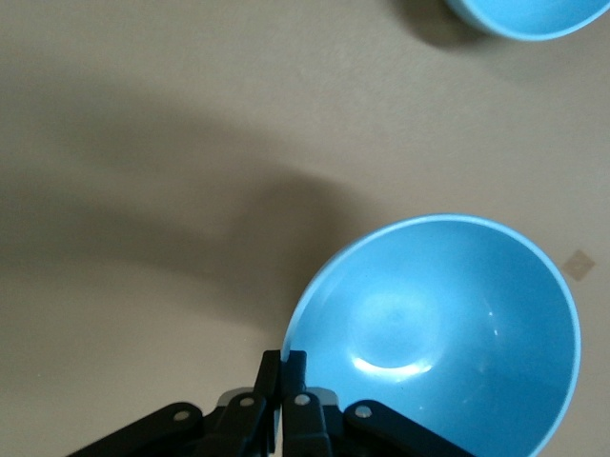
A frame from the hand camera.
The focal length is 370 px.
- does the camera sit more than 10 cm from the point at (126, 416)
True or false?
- true
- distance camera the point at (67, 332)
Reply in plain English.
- The point at (67, 332) is at a depth of 29.8 cm.
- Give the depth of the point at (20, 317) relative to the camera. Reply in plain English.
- From the lens, the point at (20, 317) is about 28.8 cm away.
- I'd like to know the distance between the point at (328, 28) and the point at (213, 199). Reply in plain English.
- The straight-line distance between the point at (328, 28) and the point at (213, 199) is 14.4 cm.
